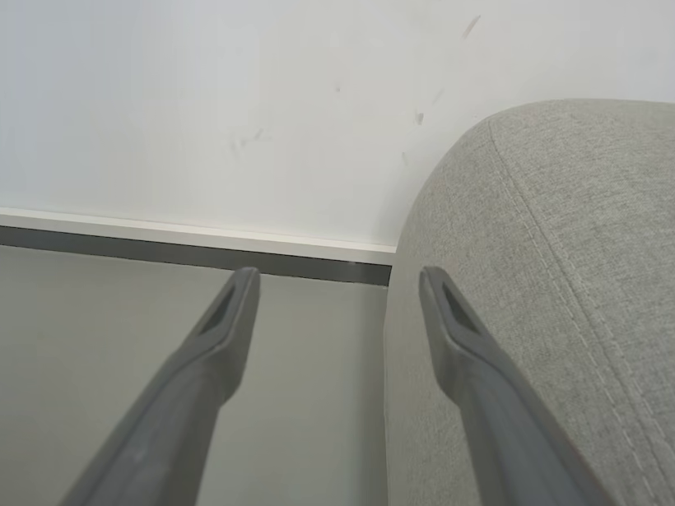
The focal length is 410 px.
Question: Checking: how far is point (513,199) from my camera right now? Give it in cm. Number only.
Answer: 19

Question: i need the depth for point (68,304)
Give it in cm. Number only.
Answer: 51

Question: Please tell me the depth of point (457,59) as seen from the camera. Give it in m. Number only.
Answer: 0.38

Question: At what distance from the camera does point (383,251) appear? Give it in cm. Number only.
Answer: 52

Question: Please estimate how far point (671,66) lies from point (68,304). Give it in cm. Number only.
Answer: 72

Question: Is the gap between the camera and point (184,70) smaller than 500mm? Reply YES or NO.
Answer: YES

